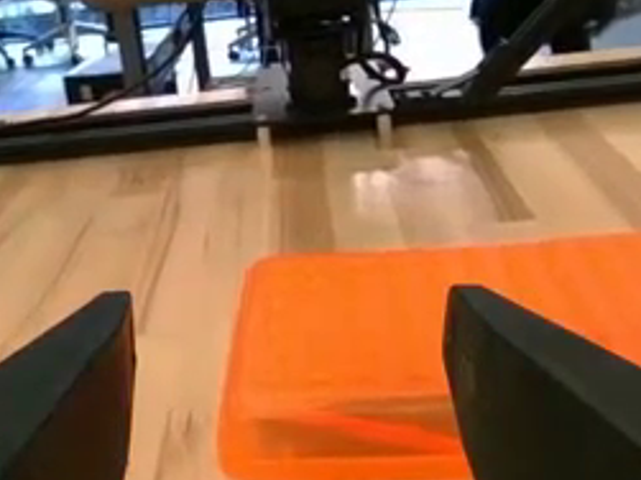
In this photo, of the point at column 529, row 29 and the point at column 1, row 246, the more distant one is the point at column 529, row 29.
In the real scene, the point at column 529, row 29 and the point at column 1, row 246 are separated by 0.487 m, point to point.
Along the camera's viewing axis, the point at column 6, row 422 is 0.067 m out.
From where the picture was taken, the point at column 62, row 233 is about 0.599 m away.
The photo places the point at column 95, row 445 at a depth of 0.083 m.
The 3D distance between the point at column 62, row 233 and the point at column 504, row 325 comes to 0.547 m.
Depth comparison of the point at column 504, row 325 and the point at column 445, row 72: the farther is the point at column 445, row 72.
